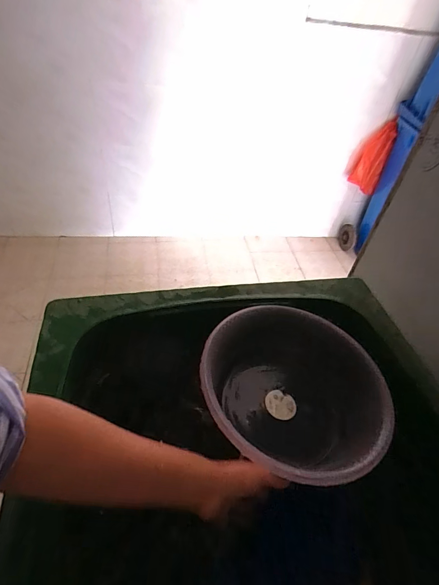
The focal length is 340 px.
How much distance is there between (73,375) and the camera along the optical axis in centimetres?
50.7

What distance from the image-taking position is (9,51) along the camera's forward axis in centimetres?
163.7

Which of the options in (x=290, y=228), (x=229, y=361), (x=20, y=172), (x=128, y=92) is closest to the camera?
(x=229, y=361)

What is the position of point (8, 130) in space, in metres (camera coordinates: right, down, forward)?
(-1.161, -0.891, 1.865)

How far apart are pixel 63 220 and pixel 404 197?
6.787ft

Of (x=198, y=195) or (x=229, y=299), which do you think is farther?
(x=198, y=195)

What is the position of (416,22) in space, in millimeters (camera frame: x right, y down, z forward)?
(936, -1285, 1608)

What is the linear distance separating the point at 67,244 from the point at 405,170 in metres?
2.028

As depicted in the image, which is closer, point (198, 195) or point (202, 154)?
point (202, 154)

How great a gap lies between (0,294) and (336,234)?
210.1 cm

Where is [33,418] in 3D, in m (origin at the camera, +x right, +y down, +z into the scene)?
(-0.173, 0.116, 0.314)

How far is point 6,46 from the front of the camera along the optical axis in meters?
1.619

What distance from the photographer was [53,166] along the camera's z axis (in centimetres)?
199.4

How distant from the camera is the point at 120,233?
2.243 metres

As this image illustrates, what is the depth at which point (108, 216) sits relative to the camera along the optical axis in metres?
2.170

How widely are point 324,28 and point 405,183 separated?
1186 mm

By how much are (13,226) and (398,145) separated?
7.572 ft

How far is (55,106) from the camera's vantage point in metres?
1.800

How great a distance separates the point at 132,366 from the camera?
519 mm

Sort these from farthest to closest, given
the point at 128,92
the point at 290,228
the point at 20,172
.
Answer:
the point at 290,228, the point at 20,172, the point at 128,92

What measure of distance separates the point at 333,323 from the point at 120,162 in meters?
1.784

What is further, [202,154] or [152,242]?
[152,242]

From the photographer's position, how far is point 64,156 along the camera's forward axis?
1951 mm
